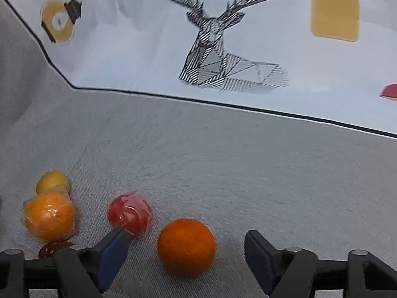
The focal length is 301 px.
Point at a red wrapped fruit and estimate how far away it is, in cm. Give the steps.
Location: (130, 214)
Opposite edges: (110, 202), (150, 223)
Size in the image = sqrt((150 - 110)^2 + (223 - 202)^2) = 45 px
Actual size: about 3.2 cm
Depth = focal length * actual size / size in the image = 301 * 3.2 / 45 = 21.4 cm
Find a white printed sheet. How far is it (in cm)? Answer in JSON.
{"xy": [269, 16], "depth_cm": 33.0}
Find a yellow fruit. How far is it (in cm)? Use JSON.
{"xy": [52, 182], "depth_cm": 22.4}
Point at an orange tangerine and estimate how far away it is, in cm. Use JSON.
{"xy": [187, 247], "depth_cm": 17.7}
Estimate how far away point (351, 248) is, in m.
0.182
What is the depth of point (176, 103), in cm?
31.5
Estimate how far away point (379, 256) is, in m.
0.172
